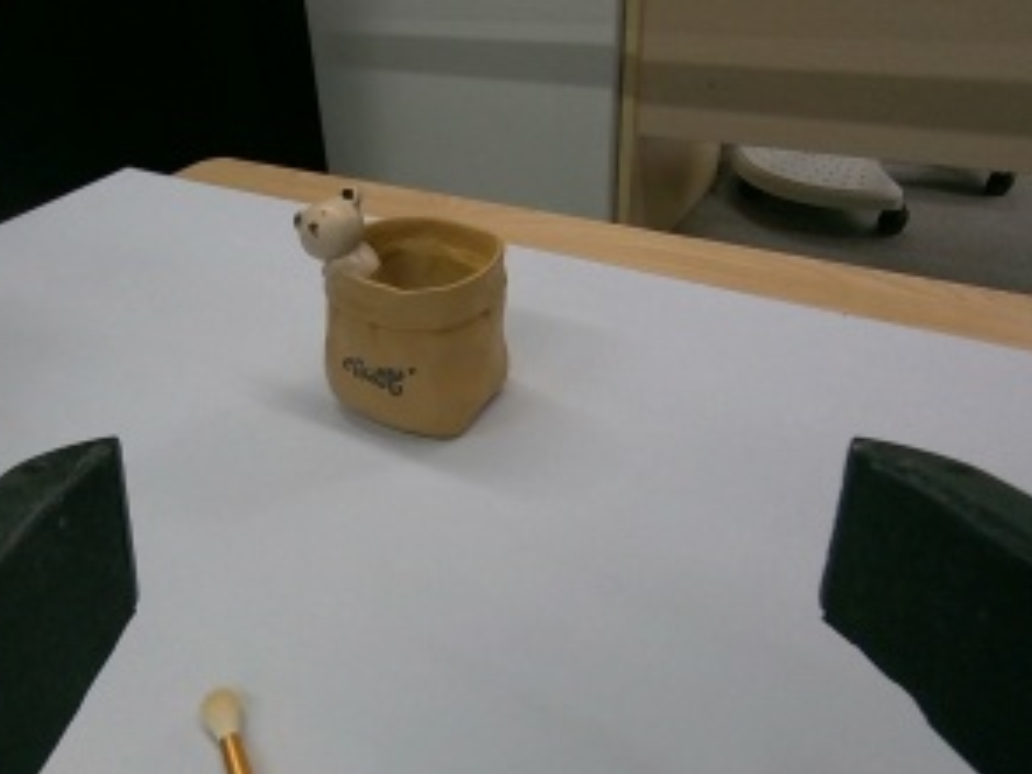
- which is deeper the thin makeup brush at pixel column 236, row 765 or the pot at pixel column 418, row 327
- the pot
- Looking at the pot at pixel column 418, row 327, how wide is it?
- 2.9 in
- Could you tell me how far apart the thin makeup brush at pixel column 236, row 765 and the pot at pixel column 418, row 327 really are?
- 6.7 in
